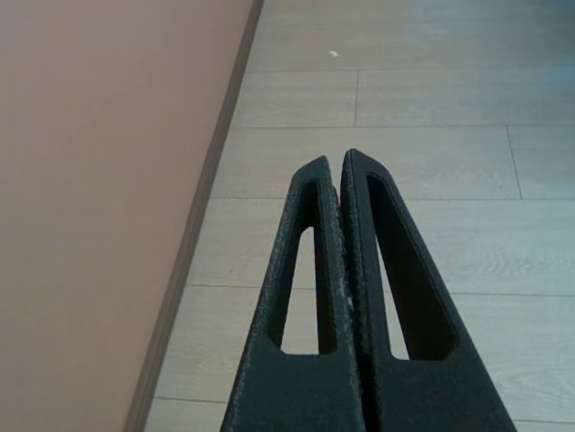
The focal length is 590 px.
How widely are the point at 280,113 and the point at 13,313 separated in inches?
31.04

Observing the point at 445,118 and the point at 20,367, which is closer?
the point at 20,367

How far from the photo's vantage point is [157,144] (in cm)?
87.6

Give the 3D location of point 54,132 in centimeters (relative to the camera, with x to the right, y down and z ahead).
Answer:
(-23.8, -8.5, 60.2)

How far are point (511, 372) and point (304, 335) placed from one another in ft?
0.957

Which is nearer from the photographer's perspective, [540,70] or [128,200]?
[128,200]

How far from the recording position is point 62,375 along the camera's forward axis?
625 mm

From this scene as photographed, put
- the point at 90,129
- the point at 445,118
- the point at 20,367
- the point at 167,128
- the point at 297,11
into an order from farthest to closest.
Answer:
the point at 297,11 > the point at 445,118 > the point at 167,128 > the point at 90,129 > the point at 20,367

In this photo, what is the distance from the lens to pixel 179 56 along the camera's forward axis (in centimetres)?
95.4

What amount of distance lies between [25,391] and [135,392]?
0.836 feet

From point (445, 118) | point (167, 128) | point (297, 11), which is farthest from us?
point (297, 11)

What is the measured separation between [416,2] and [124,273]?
1054 mm

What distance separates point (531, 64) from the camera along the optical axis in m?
1.244

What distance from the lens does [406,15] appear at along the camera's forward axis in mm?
1422

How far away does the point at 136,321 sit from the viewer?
2.655 ft

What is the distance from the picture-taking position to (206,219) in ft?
3.482

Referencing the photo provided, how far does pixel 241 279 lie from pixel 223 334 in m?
0.102

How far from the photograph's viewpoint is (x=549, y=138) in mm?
1095

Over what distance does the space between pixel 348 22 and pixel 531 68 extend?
1.446ft

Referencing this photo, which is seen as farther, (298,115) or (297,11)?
(297,11)

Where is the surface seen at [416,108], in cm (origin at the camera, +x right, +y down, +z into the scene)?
(25.5, -21.4, 119.3)

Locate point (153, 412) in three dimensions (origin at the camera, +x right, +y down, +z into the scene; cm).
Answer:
(-18.9, 27.4, 83.9)

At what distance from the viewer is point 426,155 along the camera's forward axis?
1103 millimetres
